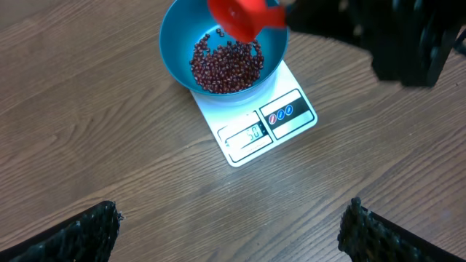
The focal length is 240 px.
left/right distance from the fingertips to the scale located at [255, 117]
1: right: 1.3 inches
2: left: 1.3 inches
-> 1
What two moves in the plane at right angles to the fingers would put the TCP in line with the bowl located at [217, 38]?
1: left: 1.1 inches, then down: 1.6 inches
2: right: 1.1 inches, then up: 1.6 inches
3: right: 1.1 inches, then down: 1.6 inches
4: left: 1.1 inches, then up: 1.6 inches
-> 4
In the approach direction, what's the distance between the fingertips and the bowl located at [217, 38]?
1: 12.8 inches
2: 6.2 inches
-> 1
How far forward, along the gripper's axis, is the scale located at [255, 117] from the tips of the jaws?
1: 10.3 inches
2: 2.5 inches
3: 21.0 inches
4: 5.1 inches
-> 1
